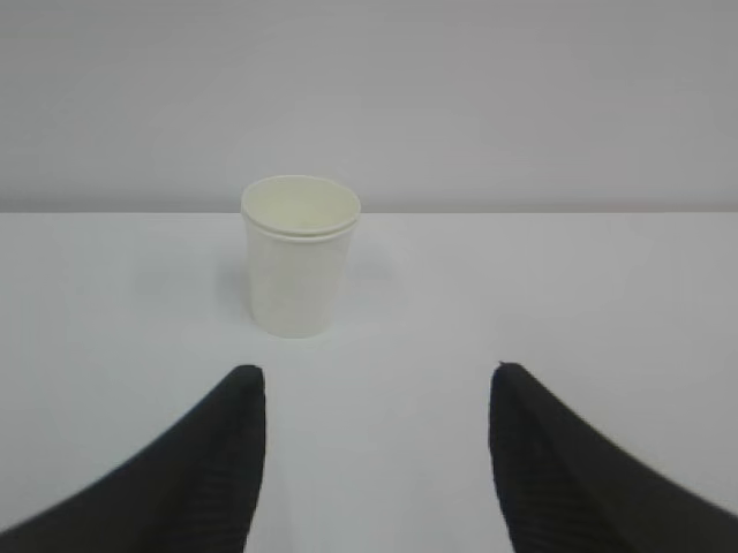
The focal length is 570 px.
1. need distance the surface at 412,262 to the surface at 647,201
12.3 in
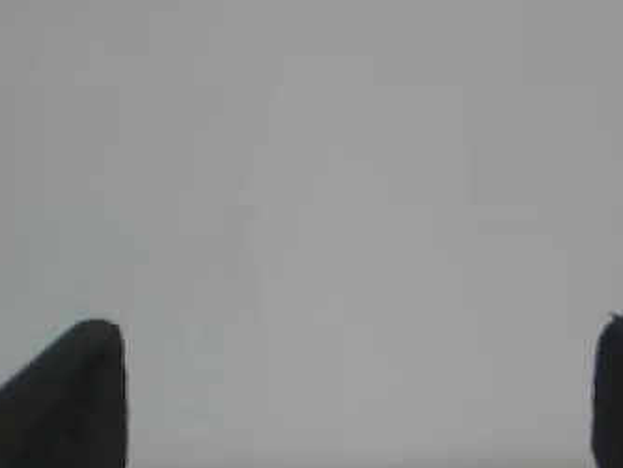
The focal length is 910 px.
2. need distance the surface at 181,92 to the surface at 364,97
4.7 in
